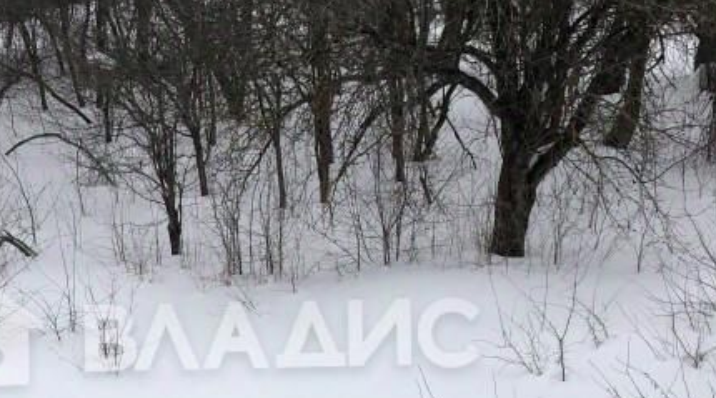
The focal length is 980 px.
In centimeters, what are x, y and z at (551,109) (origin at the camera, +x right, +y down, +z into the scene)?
(163, -78, 879)

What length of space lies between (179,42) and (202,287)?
2.59 metres

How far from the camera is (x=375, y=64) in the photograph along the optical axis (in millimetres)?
8585

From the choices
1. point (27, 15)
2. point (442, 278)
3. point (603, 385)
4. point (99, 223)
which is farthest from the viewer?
point (27, 15)

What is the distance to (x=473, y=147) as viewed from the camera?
12.5 metres

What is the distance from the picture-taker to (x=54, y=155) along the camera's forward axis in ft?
43.5

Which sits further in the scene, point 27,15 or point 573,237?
point 27,15

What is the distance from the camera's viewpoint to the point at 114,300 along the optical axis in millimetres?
8511

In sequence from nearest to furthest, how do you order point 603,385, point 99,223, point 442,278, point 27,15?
1. point 603,385
2. point 442,278
3. point 99,223
4. point 27,15

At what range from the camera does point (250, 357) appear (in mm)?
7678

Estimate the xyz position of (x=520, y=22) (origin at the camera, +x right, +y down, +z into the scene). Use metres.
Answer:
(1.32, -1.47, 8.42)

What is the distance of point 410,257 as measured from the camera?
30.6 feet

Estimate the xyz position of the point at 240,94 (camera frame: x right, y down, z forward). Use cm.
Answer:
(-124, -110, 1024)

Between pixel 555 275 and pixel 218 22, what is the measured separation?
4.05 m

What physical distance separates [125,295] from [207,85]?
114 inches

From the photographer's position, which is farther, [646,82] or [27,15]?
[27,15]

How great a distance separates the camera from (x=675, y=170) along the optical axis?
38.4 ft

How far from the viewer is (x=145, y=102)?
10090mm

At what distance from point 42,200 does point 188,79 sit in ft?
9.81

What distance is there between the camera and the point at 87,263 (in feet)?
31.2

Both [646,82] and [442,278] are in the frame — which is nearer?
[442,278]

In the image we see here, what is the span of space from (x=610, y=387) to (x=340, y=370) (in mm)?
1865

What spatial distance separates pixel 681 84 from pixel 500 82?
6104mm
